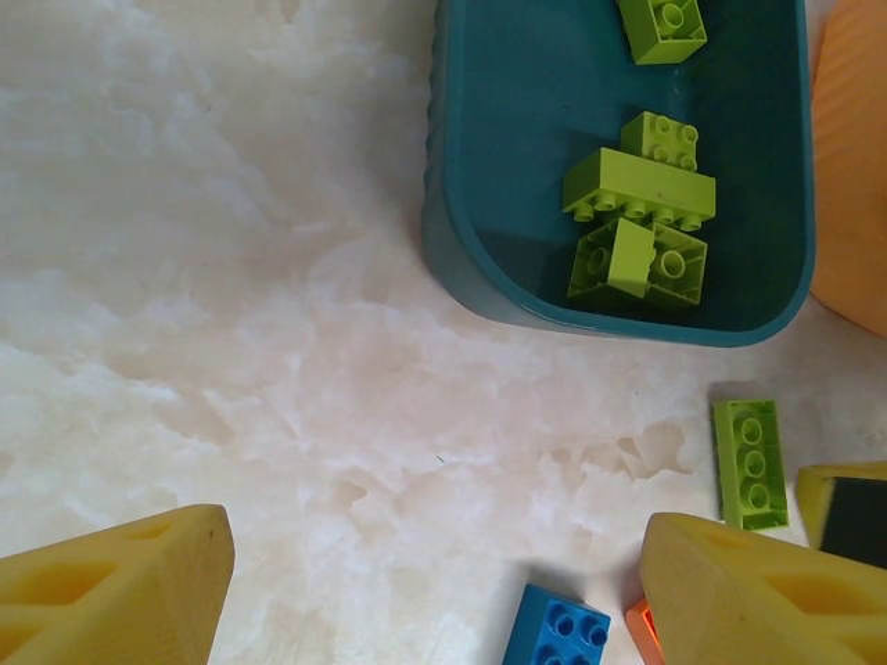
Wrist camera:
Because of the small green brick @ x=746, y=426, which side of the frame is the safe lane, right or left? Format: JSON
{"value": "left"}
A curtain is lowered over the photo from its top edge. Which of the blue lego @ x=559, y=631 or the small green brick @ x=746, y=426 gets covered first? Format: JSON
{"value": "the small green brick"}
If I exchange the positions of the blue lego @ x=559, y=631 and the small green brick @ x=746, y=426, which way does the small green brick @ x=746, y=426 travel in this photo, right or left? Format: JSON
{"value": "left"}
